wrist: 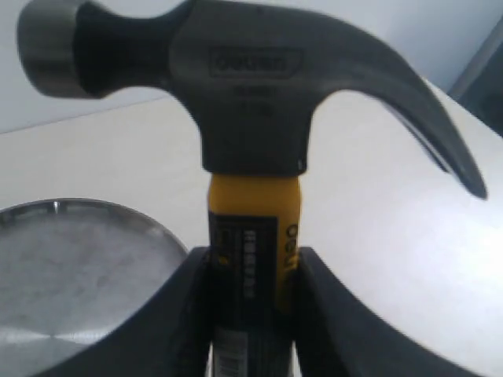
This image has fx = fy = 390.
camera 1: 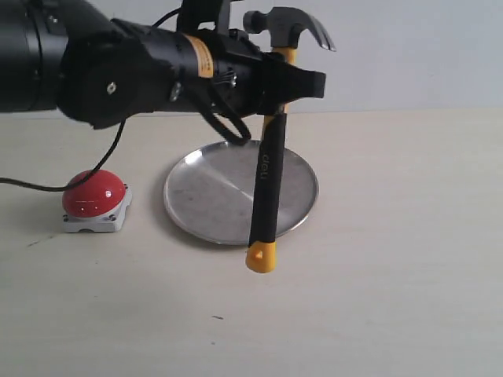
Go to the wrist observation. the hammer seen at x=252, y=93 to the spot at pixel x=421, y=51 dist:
107 cm
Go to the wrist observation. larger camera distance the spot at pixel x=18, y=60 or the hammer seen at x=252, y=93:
The spot at pixel x=18, y=60
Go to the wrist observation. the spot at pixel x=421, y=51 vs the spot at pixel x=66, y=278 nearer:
The spot at pixel x=66, y=278
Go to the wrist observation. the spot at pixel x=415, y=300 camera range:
44 cm
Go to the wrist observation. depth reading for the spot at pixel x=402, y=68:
8 cm
